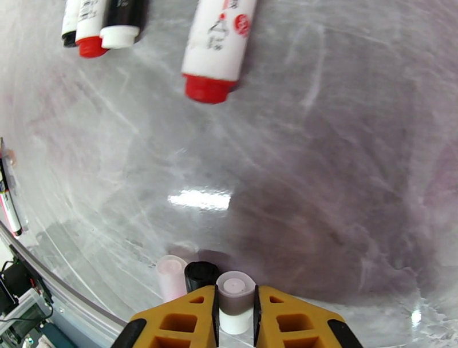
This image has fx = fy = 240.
**Question:** Depth of the white cap at (117, 36) from the viewer?
**Answer:** About 67mm

**Question:** How far does the white cap at (117, 36) sit to either side of the jaws?
**Answer:** Left 44mm

**Question:** What's the depth of the pale pink translucent cap at (170, 266) in this frame?
**Answer:** About 105mm

**Question:** How far to the side of the end effector does the pale pink translucent cap at (170, 266) lie?
**Answer:** Left 33mm

